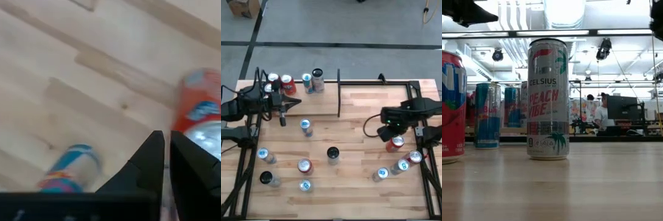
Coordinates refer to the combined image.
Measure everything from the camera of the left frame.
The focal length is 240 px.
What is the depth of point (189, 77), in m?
0.238
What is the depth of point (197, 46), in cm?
24.1
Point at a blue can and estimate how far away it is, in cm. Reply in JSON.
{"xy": [69, 169], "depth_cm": 25.4}
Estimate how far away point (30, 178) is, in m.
0.339
